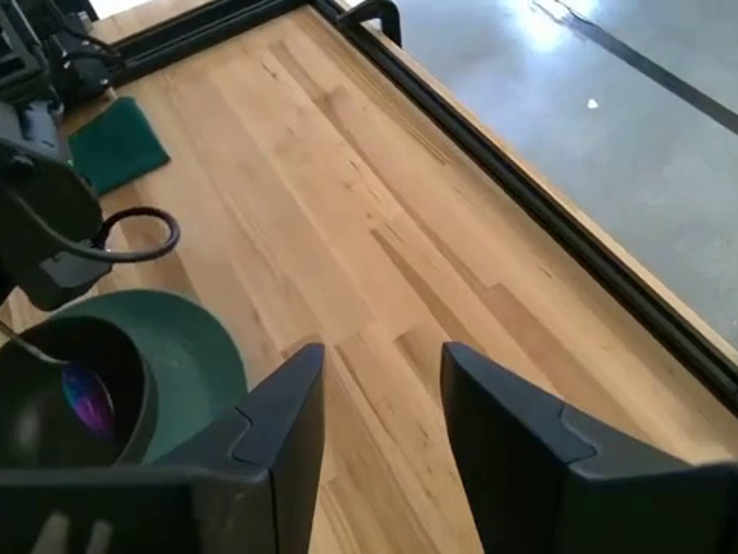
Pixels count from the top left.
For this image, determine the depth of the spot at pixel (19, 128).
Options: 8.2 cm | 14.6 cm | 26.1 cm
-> 26.1 cm
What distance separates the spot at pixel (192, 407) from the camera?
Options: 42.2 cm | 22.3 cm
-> 42.2 cm
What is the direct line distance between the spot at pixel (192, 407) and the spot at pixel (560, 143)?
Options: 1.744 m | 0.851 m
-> 1.744 m
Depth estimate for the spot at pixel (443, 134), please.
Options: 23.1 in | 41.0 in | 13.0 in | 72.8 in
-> 23.1 in
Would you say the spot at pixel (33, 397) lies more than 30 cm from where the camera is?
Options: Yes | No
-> Yes
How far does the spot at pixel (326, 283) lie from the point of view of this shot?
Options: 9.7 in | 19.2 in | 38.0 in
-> 19.2 in
